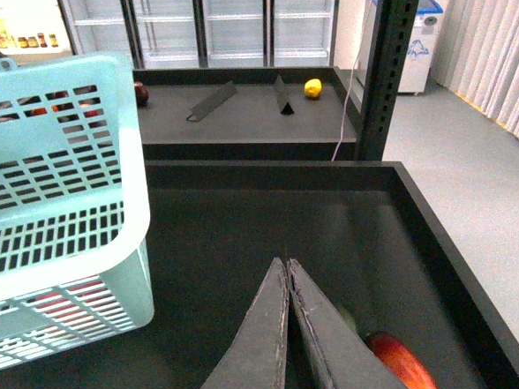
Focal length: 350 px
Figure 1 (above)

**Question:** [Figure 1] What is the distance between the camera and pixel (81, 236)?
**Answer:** Roughly 45.4 cm

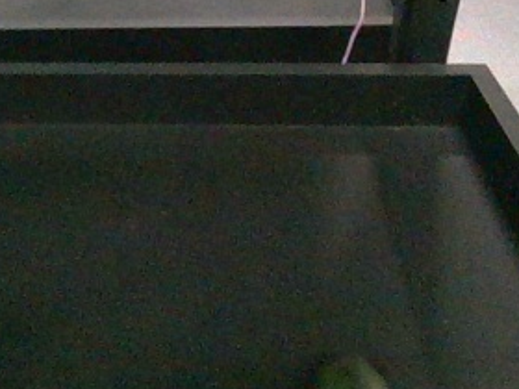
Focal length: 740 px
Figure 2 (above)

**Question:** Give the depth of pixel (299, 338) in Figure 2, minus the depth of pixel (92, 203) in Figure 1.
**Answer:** 12.8 cm

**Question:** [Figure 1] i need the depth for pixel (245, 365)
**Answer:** Roughly 6.2 cm

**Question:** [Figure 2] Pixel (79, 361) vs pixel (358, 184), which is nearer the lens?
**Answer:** Pixel (79, 361)

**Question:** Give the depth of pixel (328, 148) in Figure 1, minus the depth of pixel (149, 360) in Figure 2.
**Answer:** 31.8 cm

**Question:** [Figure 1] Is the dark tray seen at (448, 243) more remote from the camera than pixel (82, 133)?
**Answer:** Yes

